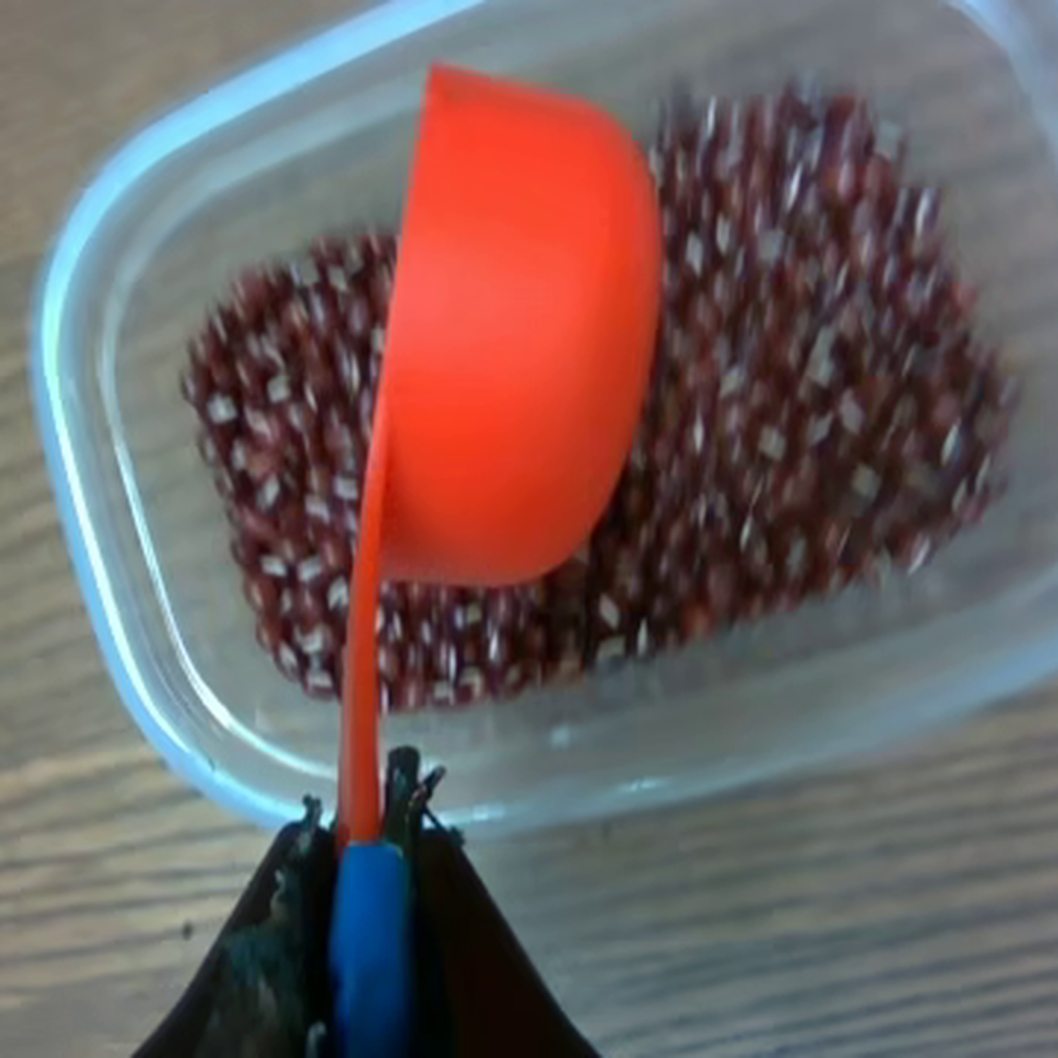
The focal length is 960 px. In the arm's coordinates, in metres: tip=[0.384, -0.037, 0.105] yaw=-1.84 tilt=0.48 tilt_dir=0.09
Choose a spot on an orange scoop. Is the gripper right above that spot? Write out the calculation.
Orange scoop: pixel (524, 295)
Where the gripper would land: (481, 703)
Error right in the image ~ 0.013 m
Error up in the image ~ 0.060 m
Image right, in the arm's axes = (cos(yaw), sin(yaw)) = (cos(-1.84), sin(-1.84)) = (-0.266, -0.964)
Image up, in the arm's axes = (-sin(yaw), cos(yaw)) = (0.964, -0.266)
Move = error right * image right + error up * image up = 0.013 * (-0.266, -0.964) + 0.060 * (0.964, -0.266) = (0.054, -0.028) m
New position = tip + move = (0.384, -0.037) + (0.054, -0.028) = (0.438, -0.065) m
Length of the move = sqrt(0.054**2 + (-0.028)**2) = 0.061 m
Lined up (within 0.02 m)? 0.061 >= 0.02, so no
